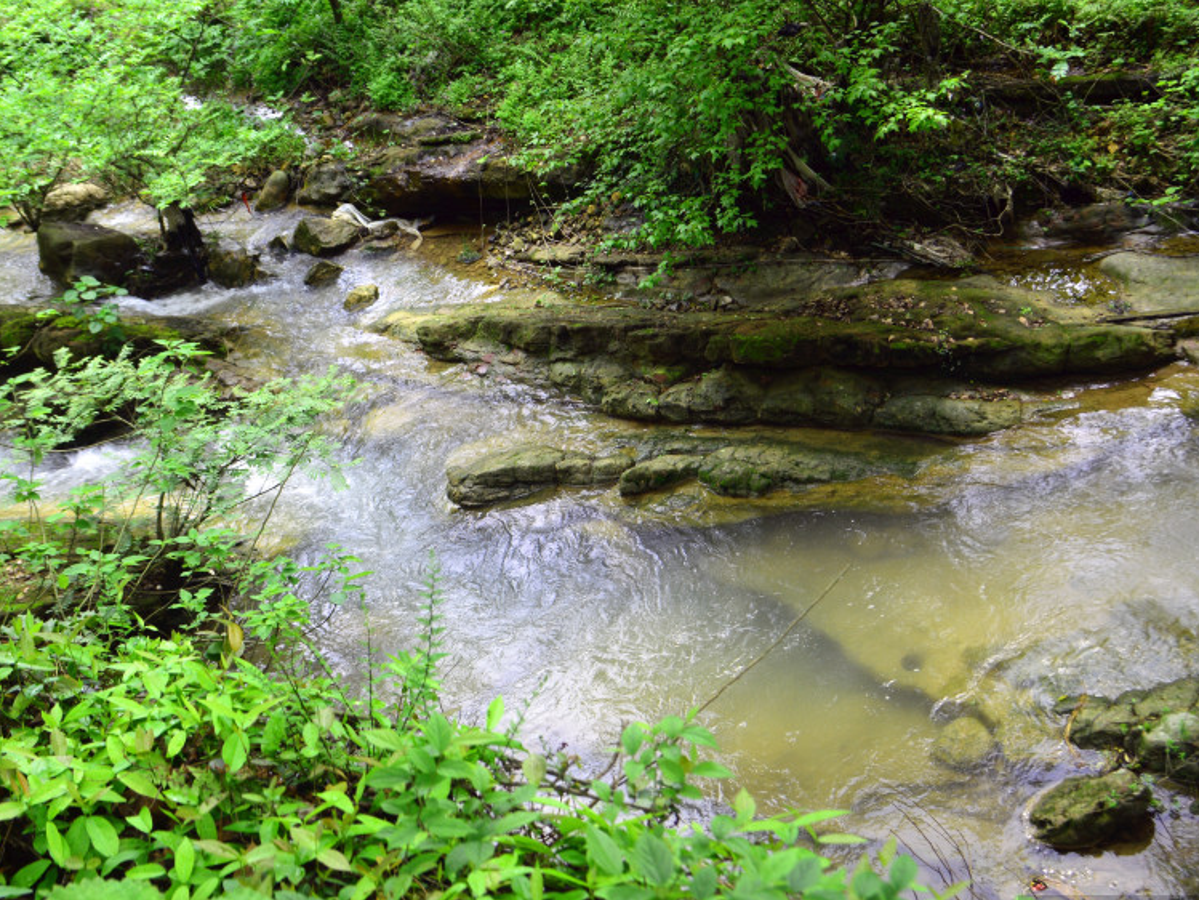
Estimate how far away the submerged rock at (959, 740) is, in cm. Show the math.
Edges: (979, 719), (947, 767)
True size ~ 30.4 cm
Size in the image = sqrt((979 - 947)**2 + (767 - 719)**2) = 58 px
Focal length ~ 780 px
Depth = focal length * true size / size in the image = 780 * 30.4 / 58 = 408.8 cm
